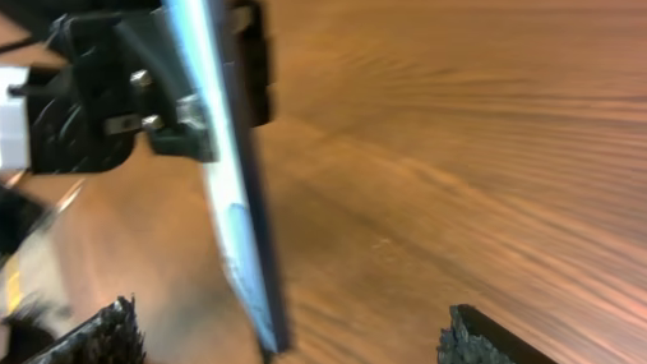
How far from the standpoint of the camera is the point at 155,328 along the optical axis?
498mm

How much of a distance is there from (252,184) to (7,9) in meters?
0.193

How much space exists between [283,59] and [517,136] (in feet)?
1.349

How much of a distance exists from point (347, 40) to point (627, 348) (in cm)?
48.2

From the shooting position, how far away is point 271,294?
13.8 centimetres

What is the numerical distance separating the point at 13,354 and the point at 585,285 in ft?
1.499

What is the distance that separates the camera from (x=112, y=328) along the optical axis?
77 millimetres

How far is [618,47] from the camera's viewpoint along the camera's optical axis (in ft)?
1.218

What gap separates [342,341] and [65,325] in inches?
19.06

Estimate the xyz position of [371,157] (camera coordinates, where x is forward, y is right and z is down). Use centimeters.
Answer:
(45.6, 5.2, -2.7)

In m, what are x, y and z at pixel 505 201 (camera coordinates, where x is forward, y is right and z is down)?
(0.351, 0.151, 0.016)

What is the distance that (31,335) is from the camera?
372 mm

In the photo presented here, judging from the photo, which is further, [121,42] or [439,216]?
[439,216]

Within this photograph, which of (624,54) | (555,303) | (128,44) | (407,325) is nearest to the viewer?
(128,44)

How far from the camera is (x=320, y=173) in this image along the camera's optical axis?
19.11 inches

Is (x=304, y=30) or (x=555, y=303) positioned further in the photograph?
(x=304, y=30)

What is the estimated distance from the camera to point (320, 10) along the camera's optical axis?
0.693 m

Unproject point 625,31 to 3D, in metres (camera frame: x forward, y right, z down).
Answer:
(0.376, 0.268, -0.134)

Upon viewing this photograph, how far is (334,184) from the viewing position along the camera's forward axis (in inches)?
18.27

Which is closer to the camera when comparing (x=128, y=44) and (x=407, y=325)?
(x=128, y=44)

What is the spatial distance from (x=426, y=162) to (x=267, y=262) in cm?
30.6

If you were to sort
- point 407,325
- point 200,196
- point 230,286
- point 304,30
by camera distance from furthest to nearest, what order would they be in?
point 304,30, point 200,196, point 230,286, point 407,325

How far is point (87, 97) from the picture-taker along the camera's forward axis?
0.187 metres
